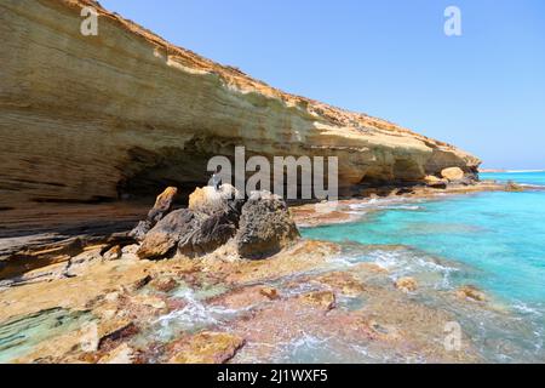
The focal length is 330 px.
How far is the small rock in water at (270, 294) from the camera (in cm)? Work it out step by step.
Endpoints: (259, 289), (279, 296)
Physical size ≈ 40.7 cm
Size in pixels = √((279 - 259)² + (296 - 289)²) = 21 px
Distance from the camera = focal length · physical size / size in pixels = 330 · 40.7 / 21 = 639.6 cm
